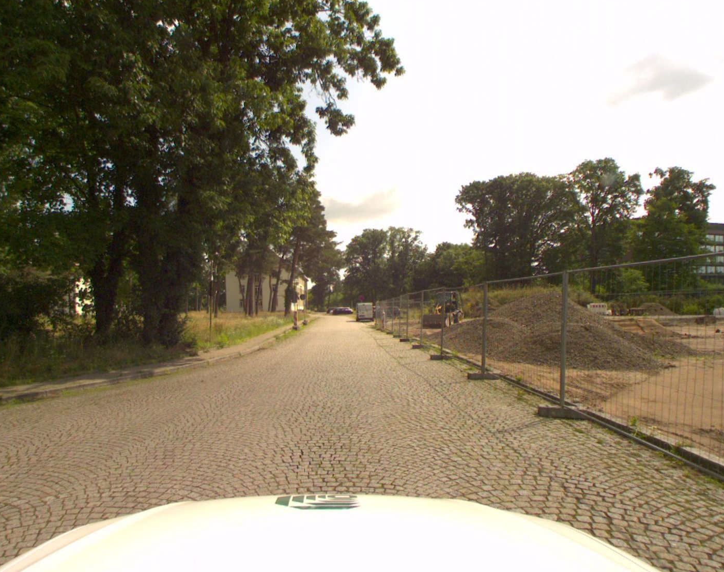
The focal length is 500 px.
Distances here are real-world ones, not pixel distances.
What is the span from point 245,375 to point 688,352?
50.6ft

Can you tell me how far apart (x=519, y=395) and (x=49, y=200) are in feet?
51.7

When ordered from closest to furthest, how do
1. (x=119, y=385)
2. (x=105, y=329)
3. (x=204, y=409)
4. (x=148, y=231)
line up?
1. (x=204, y=409)
2. (x=119, y=385)
3. (x=148, y=231)
4. (x=105, y=329)

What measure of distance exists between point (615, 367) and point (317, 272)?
52135 mm

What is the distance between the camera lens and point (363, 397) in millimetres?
8171

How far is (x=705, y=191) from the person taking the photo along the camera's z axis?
81.4 meters

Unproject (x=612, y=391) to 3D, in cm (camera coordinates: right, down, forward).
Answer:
(488, 211, 1054)

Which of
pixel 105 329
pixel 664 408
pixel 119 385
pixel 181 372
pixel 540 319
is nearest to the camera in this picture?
pixel 664 408

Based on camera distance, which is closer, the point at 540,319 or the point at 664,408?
the point at 664,408

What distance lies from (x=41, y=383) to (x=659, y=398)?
503 inches

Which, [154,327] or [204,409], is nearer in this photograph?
[204,409]

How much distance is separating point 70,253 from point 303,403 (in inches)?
330

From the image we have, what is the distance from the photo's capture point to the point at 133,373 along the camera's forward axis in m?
11.9

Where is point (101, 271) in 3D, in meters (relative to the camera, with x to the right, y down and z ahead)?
(-9.48, -0.53, 17.13)

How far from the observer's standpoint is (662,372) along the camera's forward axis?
13.6 meters

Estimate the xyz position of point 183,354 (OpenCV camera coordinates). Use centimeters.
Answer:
(-599, 222, 1591)

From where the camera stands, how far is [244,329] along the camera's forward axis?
85.7 ft

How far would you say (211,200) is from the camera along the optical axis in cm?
1360

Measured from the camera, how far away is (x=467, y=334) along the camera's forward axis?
2012cm

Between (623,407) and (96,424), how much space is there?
8.58 meters

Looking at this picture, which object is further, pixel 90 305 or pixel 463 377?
pixel 90 305

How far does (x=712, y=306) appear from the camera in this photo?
57.1 m

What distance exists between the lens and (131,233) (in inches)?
671
